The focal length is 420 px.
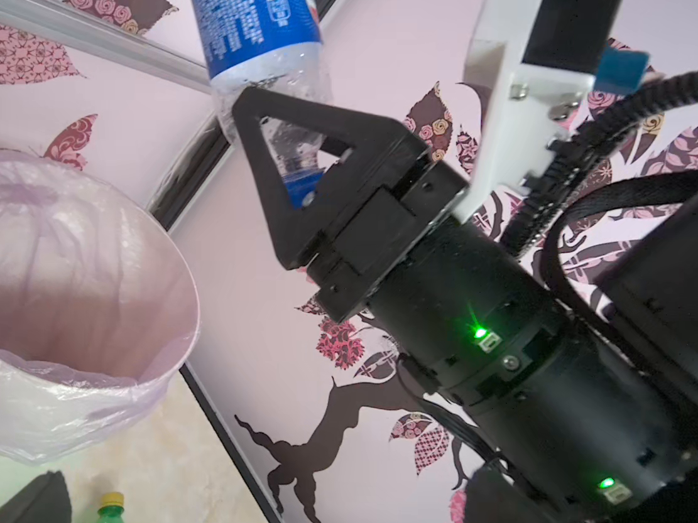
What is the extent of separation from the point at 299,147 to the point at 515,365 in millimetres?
120

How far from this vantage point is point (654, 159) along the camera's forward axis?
55.3cm

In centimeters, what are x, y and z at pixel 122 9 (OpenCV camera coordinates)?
(-26.7, -28.0, 45.1)

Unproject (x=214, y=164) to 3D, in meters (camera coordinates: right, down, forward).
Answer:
(-0.255, -0.171, 0.755)

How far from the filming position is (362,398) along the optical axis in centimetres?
70.5

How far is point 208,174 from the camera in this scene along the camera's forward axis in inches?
30.12

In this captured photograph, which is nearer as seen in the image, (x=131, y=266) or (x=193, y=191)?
(x=131, y=266)

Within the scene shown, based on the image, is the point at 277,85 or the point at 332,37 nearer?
the point at 277,85

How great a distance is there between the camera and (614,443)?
15.9 centimetres

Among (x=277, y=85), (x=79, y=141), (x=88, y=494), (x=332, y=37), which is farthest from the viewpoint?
(x=332, y=37)

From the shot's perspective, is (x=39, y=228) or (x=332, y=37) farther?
(x=332, y=37)

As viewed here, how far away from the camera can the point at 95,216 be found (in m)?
0.456

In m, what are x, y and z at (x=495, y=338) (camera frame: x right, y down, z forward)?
(0.050, 0.026, 0.164)

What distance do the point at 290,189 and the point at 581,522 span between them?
0.518 ft

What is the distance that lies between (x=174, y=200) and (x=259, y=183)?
2.199 ft

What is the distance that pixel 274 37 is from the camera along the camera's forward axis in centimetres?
17.6

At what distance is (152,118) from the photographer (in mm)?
625

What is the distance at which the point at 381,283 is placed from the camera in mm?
174

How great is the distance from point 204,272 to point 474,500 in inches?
30.22

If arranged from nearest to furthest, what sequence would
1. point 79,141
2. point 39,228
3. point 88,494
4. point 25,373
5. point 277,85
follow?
point 277,85
point 25,373
point 39,228
point 88,494
point 79,141

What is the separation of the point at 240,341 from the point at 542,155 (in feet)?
2.252

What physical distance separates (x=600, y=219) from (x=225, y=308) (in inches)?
23.21

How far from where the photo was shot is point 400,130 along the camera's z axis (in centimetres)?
16.1
